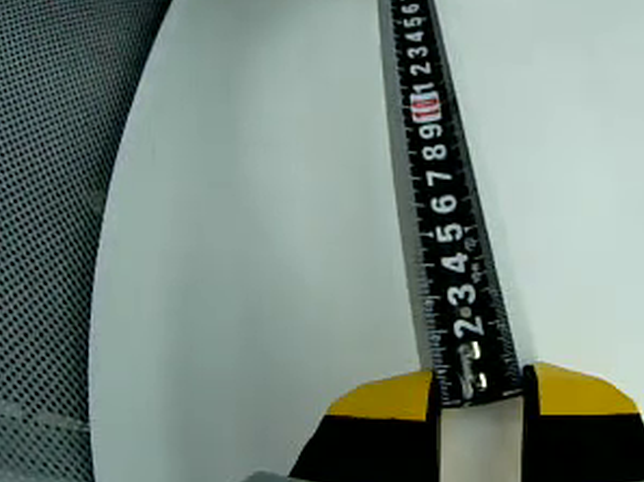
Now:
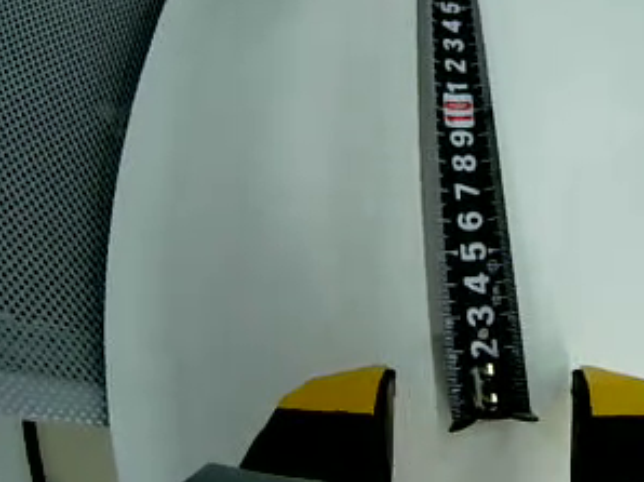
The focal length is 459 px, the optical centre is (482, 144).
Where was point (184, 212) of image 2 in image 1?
[161, 305]
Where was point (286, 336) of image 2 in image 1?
[273, 431]
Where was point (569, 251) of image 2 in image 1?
[572, 318]
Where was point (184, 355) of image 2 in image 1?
[171, 452]
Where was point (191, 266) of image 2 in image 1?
[171, 361]
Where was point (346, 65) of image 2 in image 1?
[317, 144]
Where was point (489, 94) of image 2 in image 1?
[467, 159]
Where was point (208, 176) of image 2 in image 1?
[183, 266]
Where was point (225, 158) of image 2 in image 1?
[199, 248]
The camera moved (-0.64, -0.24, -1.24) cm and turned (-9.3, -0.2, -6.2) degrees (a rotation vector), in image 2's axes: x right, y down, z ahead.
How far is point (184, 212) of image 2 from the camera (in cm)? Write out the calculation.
Same point in image 1: (161, 305)
Lens distortion: too large to triangulate
Depth ≈ 15.8 cm
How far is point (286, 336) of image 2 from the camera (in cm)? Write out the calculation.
Same point in image 1: (273, 431)
Lens distortion: too large to triangulate
Depth ≈ 14.1 cm
